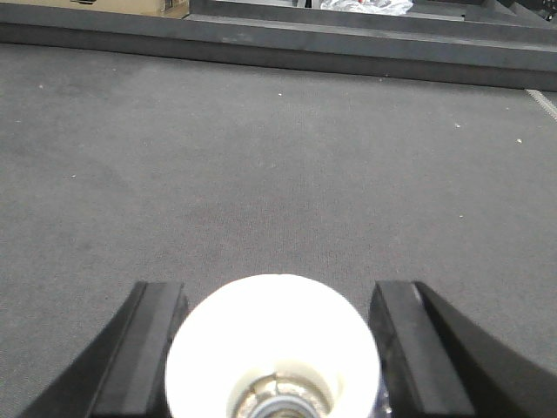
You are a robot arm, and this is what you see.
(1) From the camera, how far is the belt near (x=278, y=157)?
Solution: Its depth is about 636 millimetres.
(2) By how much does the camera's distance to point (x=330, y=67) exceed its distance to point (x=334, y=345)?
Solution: It's 791 millimetres deeper.
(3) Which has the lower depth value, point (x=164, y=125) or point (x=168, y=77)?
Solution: The closer one is point (x=164, y=125).
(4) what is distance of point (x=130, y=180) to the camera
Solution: The camera is 563 millimetres from point (x=130, y=180).
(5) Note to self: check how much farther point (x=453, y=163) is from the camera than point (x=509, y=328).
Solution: Roughly 232 millimetres.
